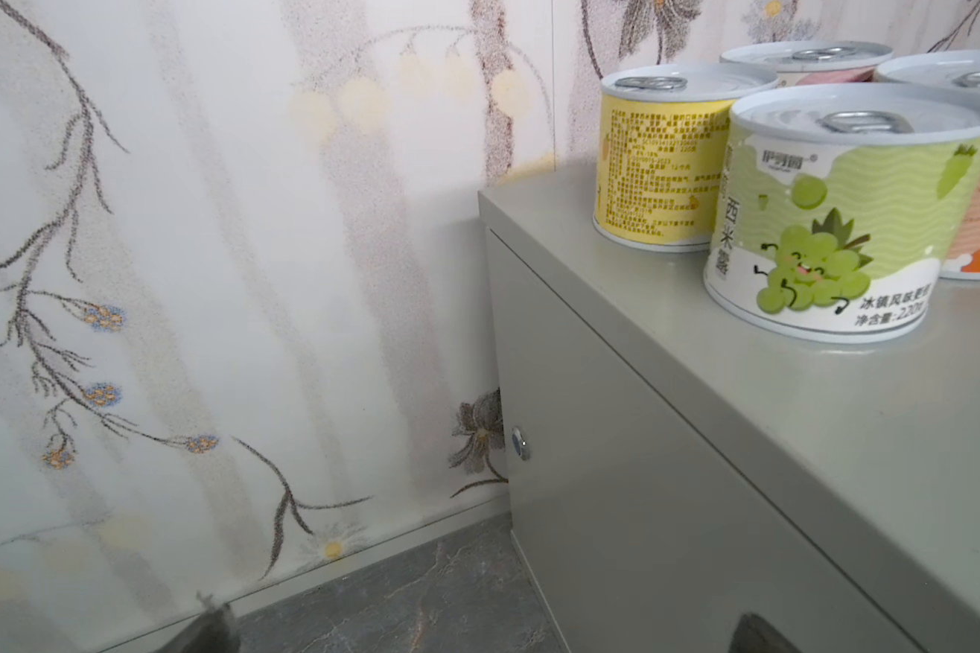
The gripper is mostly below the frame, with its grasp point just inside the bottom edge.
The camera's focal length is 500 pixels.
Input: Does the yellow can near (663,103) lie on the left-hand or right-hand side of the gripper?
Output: With respect to the fingers, the yellow can near (663,103) is located on the right.
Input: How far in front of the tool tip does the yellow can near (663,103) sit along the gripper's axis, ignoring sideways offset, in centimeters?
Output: The approach-axis offset between the TCP and the yellow can near (663,103) is 15.9 centimeters.
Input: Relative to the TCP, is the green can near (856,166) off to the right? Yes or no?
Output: Yes.
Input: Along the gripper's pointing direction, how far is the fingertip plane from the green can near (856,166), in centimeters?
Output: Only counting the approach direction, the green can near (856,166) is forward of the fingertip plane by 8.6 centimeters.
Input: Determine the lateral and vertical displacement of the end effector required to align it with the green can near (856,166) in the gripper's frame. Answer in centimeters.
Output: To line the gripper up with the green can near (856,166) in its own frame, it should move 11.0 centimeters right and 6.7 centimeters up.
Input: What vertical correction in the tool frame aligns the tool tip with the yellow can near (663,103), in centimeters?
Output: For the arm to point straight at the yellow can near (663,103), its up/down shift in gripper coordinates is 7.9 centimeters up.
